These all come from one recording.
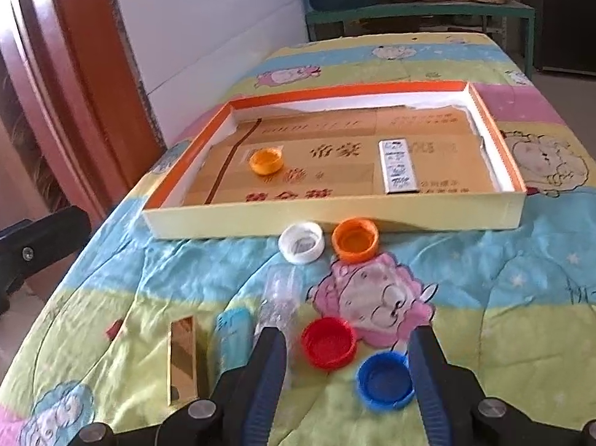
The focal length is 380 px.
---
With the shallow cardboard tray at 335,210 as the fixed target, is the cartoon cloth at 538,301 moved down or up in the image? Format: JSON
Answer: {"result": "up"}
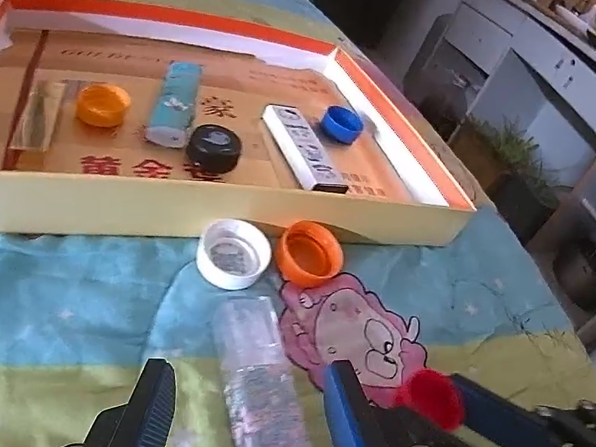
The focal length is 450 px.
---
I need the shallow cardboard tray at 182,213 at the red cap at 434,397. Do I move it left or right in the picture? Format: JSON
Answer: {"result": "right"}
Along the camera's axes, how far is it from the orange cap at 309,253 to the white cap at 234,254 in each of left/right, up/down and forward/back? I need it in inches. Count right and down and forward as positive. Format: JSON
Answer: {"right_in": -1.4, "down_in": 0.0, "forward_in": -0.8}
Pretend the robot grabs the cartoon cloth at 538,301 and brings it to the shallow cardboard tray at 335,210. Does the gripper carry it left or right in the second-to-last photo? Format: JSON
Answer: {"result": "left"}
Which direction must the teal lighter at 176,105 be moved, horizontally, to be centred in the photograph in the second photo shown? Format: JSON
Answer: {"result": "right"}
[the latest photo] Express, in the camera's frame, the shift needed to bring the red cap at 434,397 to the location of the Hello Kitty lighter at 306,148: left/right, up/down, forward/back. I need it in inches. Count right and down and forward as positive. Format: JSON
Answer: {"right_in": -1.6, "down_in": -4.8, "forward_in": 4.1}
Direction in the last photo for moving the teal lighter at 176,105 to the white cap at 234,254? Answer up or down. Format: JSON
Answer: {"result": "down"}
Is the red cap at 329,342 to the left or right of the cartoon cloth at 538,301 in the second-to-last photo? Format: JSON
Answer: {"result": "left"}
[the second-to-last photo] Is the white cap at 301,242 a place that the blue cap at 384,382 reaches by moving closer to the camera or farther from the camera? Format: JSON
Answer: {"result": "farther"}
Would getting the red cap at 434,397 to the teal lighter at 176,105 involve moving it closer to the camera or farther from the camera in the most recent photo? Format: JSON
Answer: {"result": "farther"}
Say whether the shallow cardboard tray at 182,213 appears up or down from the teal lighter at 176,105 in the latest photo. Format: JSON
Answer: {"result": "down"}
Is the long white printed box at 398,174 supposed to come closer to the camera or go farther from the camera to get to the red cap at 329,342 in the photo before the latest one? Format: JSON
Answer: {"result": "closer"}
